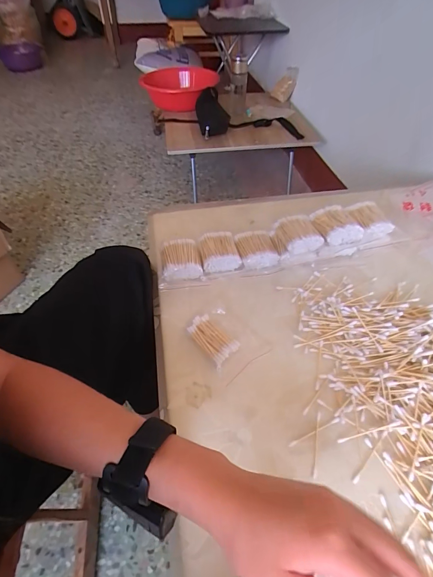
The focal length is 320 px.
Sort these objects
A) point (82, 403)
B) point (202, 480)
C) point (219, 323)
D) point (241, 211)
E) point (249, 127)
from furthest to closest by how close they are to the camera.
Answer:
point (249, 127) → point (241, 211) → point (219, 323) → point (82, 403) → point (202, 480)

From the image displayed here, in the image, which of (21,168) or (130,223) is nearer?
(130,223)

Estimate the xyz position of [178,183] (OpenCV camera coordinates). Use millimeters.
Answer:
(-181, -506, 1558)

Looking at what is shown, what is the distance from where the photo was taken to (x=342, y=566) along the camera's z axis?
16.9 centimetres

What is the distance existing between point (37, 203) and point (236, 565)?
5.113ft

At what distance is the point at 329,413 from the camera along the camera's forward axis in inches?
14.59

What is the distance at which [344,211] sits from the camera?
0.547 metres

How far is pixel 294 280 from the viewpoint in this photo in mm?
512

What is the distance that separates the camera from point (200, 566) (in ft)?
0.952

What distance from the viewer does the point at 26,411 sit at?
0.264m

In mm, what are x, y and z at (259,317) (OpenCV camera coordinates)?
(61, 41, 461)

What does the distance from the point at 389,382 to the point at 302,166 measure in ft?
3.835

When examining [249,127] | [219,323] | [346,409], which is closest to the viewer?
[346,409]

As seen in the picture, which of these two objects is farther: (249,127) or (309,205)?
(249,127)

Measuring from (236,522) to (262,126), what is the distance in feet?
4.518

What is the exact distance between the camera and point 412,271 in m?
0.515

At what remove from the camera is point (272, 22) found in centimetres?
142.3

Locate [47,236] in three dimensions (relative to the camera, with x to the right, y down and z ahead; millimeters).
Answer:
(-664, -205, 1269)

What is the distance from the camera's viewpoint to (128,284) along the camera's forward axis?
47.8 centimetres

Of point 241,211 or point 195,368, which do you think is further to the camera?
point 241,211

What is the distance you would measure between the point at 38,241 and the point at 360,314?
1.227 m

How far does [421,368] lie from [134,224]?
1.145m

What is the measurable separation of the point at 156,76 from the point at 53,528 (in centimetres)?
188.6
